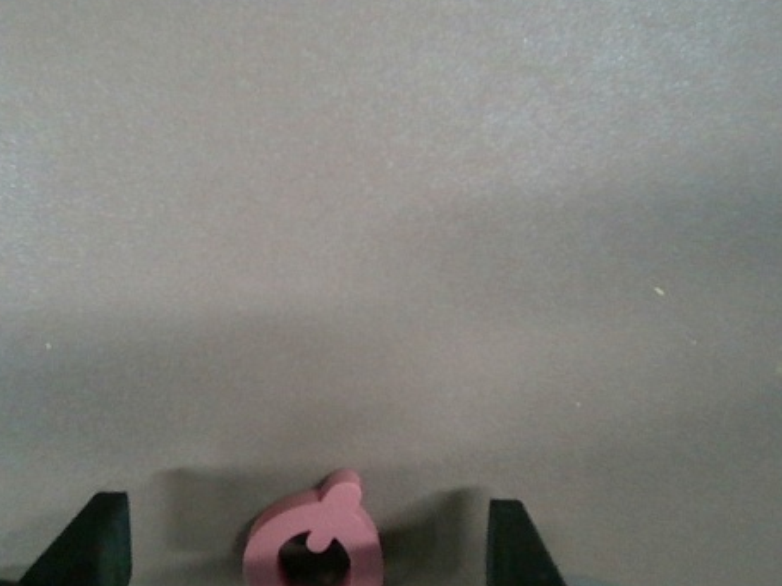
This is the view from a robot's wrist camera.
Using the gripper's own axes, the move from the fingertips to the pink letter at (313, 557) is 0.1 cm right, 0.4 cm down and 0.4 cm back.
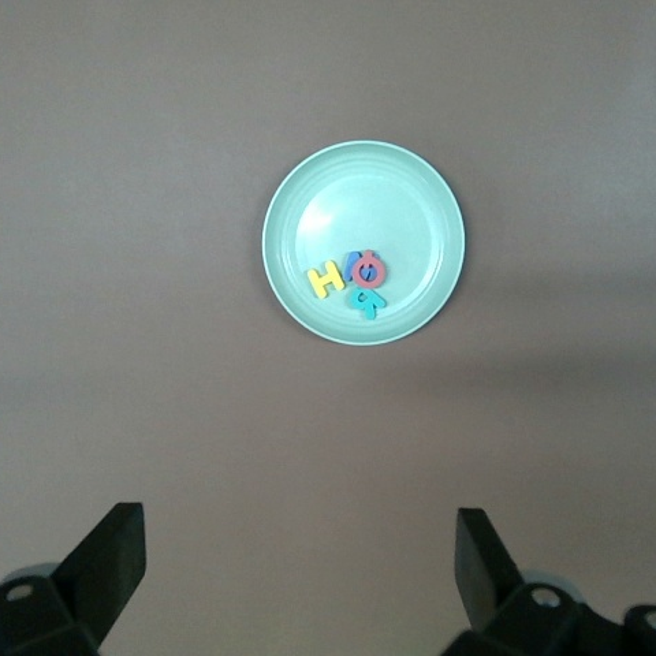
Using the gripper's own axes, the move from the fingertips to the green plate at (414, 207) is 9.0 cm right, 15.7 cm up and 38.4 cm forward.
